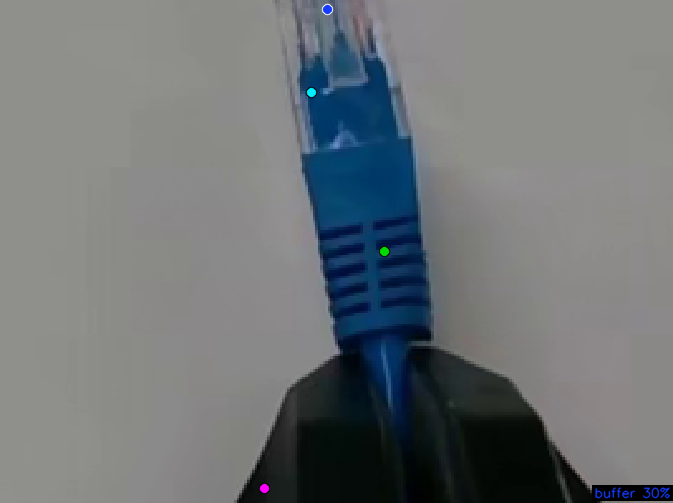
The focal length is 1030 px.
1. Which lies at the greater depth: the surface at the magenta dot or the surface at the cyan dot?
surface at the cyan dot
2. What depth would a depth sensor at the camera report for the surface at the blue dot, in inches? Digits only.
4.3
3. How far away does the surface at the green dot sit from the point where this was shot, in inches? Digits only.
3.8
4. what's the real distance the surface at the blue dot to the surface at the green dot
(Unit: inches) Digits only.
1.1
